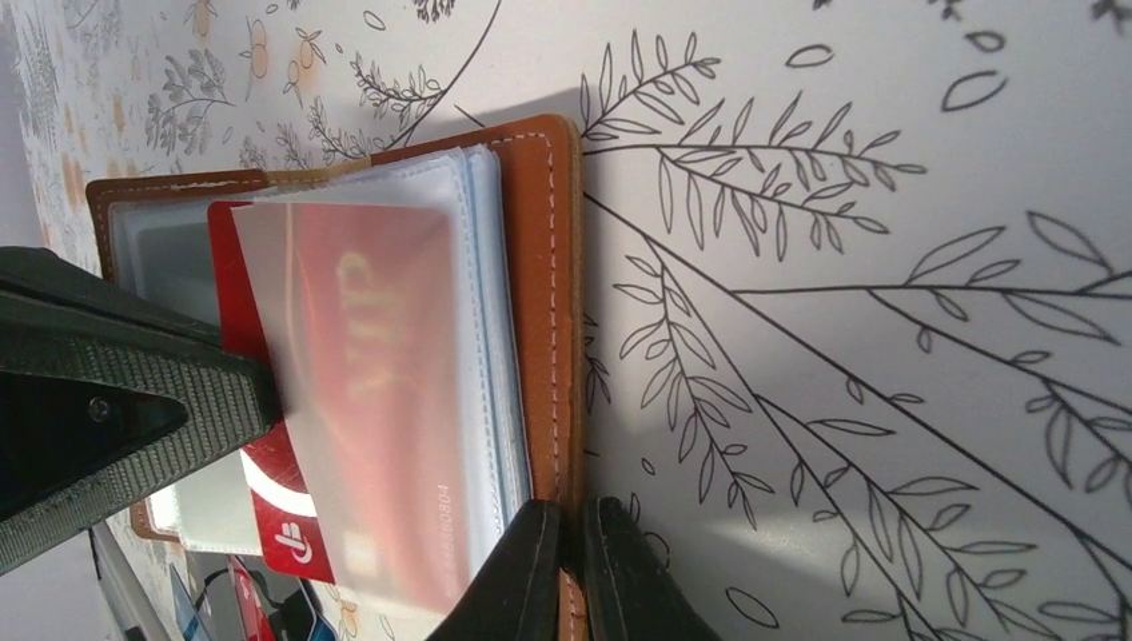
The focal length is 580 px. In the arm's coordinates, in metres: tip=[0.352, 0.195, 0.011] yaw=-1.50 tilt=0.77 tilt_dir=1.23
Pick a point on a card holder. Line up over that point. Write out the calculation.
Card holder: at (546, 266)
Where the gripper would land: (580, 529)
Gap right in the picture ≈ -0.004 m
Gap up in the picture ≈ 0.043 m
Picture right, in the arm's axes = (cos(yaw), sin(yaw)) = (cos(-1.50), sin(-1.50)) = (0.071, -0.997)
Picture up, in the arm's axes = (-sin(yaw), cos(yaw)) = (0.997, 0.071)
Move = gap right × picture right + gap up × picture up = -0.004 × (0.071, -0.997) + 0.043 × (0.997, 0.071) = (0.043, 0.007) m
Goal = tip + move = (0.352, 0.195) + (0.043, 0.007) = (0.395, 0.202) m
Distance to move = √(0.043² + 0.007²) = 0.044 m
Lined up before the move (within 0.02 m)? 0.044 ≥ 0.02, so no
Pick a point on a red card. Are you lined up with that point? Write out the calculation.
Red card: at (286, 524)
Where the gripper would land: (580, 529)
Gap right in the picture ≈ -0.070 m
Gap up in the picture ≈ -0.015 m
Picture right, in the arm's axes = (cos(yaw), sin(yaw)) = (cos(-1.50), sin(-1.50)) = (0.071, -0.997)
Picture up, in the arm's axes = (-sin(yaw), cos(yaw)) = (0.997, 0.071)
Move = gap right × picture right + gap up × picture up = -0.070 × (0.071, -0.997) + (-0.015) × (0.997, 0.071) = (-0.020, 0.069) m
Goal = tip + move = (0.352, 0.195) + (-0.020, 0.069) = (0.332, 0.264) m
Distance to move = √((-0.020)² + 0.069²) = 0.072 m
Lined up (within 0.02 m)? 0.072 ≥ 0.02, so no
